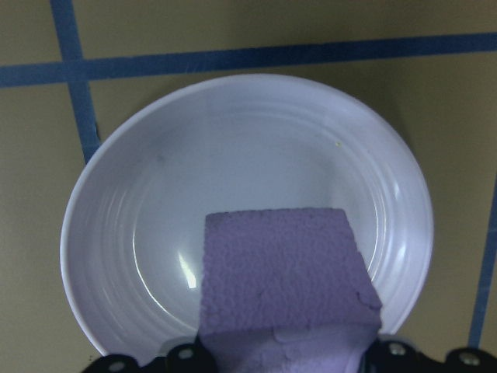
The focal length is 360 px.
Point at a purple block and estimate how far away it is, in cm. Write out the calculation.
Pixel: (290, 305)
Edge pixels: (202, 290), (374, 290)
Size in the image = 374 − 202 = 172 px
True size ≈ 5.6 cm
Depth = focal length × true size ÷ size in the image = 360 × 5.6 ÷ 172 = 11.7 cm
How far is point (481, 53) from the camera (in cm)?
19.9
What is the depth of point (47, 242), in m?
0.20
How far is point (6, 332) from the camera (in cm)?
21.9
